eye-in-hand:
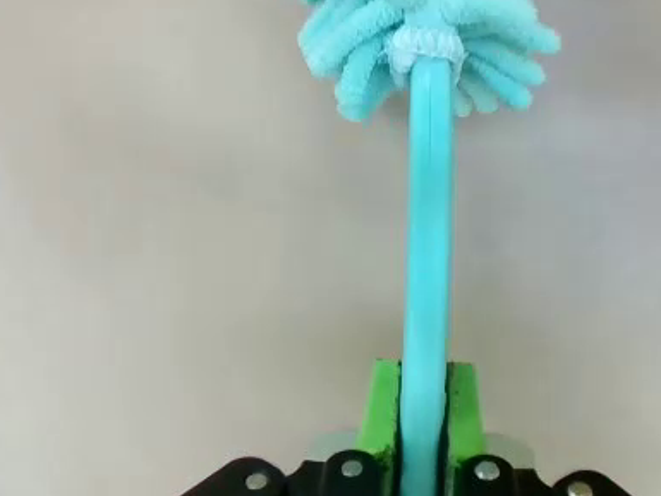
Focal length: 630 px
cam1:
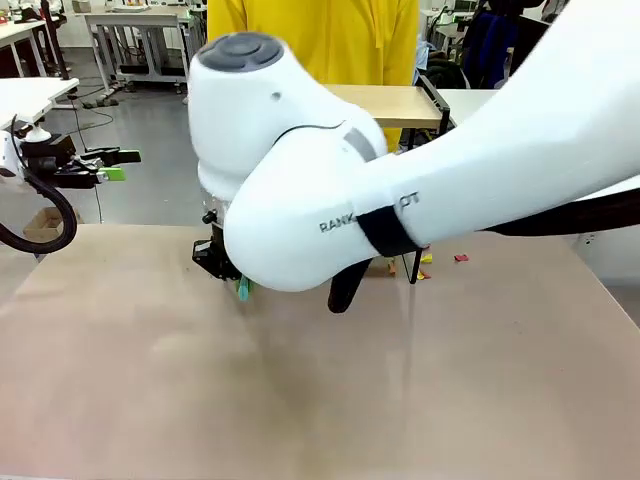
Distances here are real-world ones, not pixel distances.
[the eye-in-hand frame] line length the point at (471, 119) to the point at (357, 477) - 21.7 cm
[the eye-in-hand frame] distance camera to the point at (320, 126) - 31.2 cm
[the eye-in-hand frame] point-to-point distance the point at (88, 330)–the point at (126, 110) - 13.7 cm
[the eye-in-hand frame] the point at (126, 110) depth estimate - 34.9 cm
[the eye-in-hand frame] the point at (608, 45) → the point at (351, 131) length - 13.2 cm
